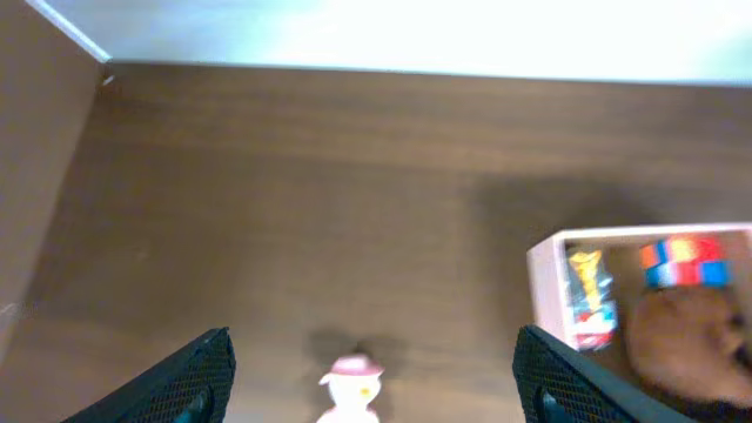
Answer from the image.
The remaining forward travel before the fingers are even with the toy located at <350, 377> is 22.4 centimeters.
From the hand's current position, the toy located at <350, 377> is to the left.
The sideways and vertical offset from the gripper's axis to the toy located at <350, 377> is 2.9 centimeters to the left and 27.5 centimeters down.
